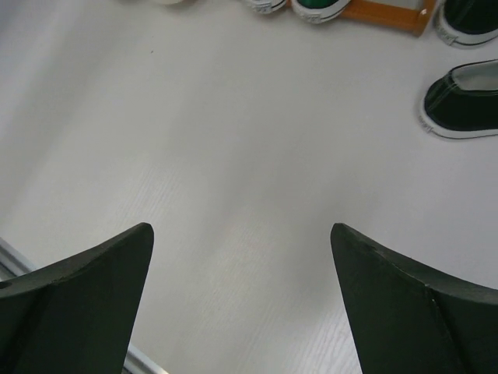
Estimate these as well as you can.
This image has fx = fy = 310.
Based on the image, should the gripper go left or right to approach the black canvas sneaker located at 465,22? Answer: right
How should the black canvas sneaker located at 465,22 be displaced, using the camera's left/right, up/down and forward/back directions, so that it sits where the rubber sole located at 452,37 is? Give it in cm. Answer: 0.0cm left; 0.4cm down; 1.9cm forward
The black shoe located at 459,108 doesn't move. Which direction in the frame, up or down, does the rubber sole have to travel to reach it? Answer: down
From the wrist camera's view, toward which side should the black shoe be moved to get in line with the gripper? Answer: left
